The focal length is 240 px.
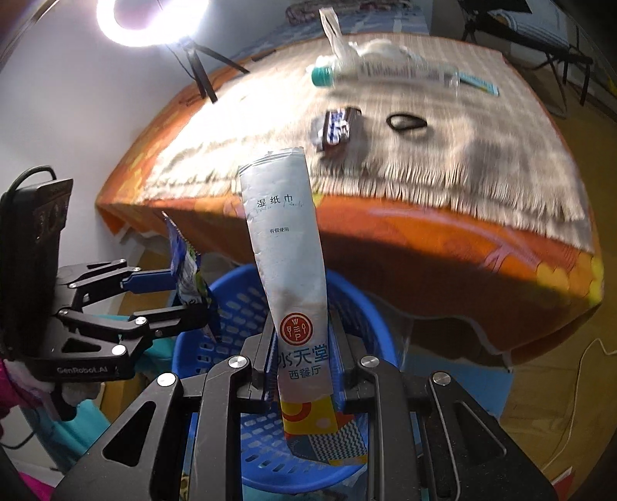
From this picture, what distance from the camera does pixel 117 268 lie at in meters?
0.17

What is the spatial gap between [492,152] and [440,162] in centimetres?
6.3

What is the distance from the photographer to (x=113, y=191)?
498mm

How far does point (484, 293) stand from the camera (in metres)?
0.16

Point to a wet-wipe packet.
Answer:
[285, 239]

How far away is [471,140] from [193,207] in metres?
0.32

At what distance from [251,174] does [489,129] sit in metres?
0.25

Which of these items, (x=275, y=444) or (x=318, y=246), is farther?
(x=275, y=444)

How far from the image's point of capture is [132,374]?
8.9 cm

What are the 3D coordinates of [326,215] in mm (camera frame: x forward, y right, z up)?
(196, 19, 34)

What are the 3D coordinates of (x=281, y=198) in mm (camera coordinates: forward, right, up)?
(119, -11, 30)

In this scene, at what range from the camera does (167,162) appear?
351 mm

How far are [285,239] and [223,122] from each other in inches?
13.13

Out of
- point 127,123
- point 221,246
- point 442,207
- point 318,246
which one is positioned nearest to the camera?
point 318,246

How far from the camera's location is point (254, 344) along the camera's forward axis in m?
0.09

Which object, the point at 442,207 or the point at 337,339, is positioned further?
the point at 442,207

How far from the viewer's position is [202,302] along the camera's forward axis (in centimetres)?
14.2

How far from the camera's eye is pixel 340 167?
20.9 centimetres
